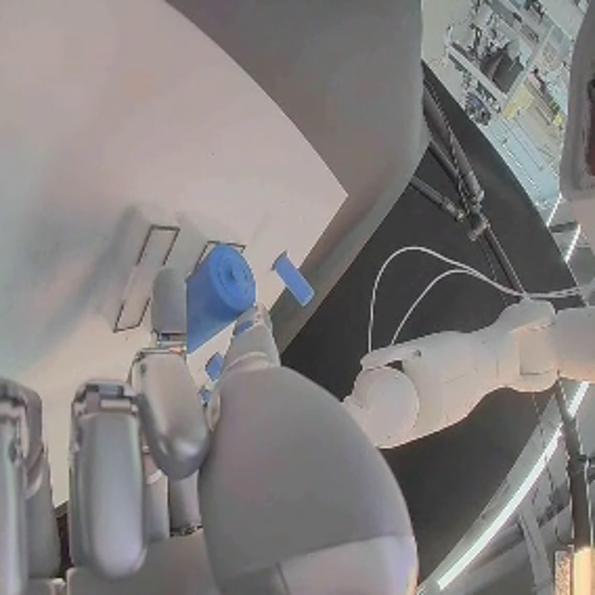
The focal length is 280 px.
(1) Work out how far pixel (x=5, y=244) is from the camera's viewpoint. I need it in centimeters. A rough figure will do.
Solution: 6
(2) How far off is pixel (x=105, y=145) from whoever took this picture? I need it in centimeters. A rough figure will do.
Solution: 8
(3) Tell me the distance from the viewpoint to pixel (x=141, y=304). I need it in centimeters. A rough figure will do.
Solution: 13
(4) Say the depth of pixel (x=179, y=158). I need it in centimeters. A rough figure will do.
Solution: 11
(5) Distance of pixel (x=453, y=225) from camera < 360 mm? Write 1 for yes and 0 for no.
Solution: 0
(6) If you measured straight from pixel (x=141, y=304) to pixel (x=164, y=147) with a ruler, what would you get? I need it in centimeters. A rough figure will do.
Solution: 7
